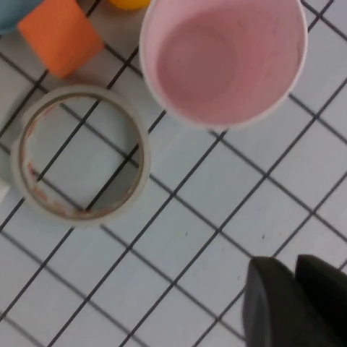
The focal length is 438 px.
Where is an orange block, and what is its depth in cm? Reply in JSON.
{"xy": [61, 32], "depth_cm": 27.4}
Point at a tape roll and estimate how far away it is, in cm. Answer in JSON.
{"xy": [80, 155], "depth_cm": 31.1}
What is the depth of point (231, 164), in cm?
30.6
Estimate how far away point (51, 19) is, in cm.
27.4
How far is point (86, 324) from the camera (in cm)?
31.9
